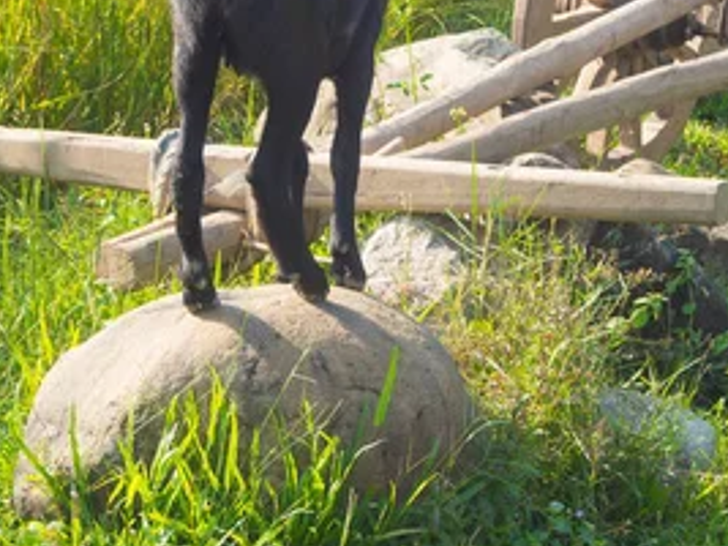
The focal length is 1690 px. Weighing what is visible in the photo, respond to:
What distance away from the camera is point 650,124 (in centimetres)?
653

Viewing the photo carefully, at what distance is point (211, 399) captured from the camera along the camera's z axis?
3.15 m

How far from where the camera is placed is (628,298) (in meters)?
4.55

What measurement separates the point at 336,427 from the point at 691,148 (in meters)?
4.19

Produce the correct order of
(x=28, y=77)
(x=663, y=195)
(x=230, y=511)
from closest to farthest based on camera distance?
(x=230, y=511)
(x=663, y=195)
(x=28, y=77)

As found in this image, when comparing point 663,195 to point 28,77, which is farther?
point 28,77

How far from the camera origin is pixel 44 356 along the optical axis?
3741mm

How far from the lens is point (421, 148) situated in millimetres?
4423

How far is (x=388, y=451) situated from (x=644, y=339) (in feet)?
4.85

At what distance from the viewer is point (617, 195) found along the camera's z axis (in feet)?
13.2

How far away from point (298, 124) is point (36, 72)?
2795mm

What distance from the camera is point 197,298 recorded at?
3252mm

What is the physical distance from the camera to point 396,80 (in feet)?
20.0

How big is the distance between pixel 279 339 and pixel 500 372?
59 cm

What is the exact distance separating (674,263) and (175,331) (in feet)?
5.97

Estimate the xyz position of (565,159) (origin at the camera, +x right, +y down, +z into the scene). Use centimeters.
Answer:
(62, -35, 517)

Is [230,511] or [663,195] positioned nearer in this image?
[230,511]

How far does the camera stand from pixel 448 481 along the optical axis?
3.26 metres

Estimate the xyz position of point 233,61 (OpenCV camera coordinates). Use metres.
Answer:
(-0.23, -0.37, 3.01)

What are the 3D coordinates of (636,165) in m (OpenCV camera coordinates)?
(0.83, -0.33, 5.07)

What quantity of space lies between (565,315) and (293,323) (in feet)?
2.58

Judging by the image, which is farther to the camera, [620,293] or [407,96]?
[407,96]

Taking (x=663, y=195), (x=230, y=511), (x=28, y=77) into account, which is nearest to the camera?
(x=230, y=511)
